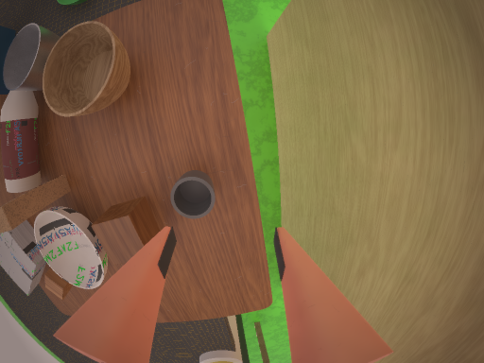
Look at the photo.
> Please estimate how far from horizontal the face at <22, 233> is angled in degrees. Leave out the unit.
90
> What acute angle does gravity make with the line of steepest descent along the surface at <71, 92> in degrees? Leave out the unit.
15
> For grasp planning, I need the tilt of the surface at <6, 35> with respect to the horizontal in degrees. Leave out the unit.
90
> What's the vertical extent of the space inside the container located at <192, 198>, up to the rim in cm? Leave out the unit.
2.6
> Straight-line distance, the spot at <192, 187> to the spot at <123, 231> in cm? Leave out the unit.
7.9
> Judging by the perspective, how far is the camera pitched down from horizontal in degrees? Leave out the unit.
72
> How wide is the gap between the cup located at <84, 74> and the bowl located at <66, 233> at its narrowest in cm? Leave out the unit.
9.7
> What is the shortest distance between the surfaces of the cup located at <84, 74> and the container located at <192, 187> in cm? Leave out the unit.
9.0
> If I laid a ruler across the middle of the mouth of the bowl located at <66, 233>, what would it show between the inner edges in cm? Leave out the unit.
10.3
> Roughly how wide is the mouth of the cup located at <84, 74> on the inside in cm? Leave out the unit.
7.3
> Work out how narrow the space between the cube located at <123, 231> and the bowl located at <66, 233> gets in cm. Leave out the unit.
1.3
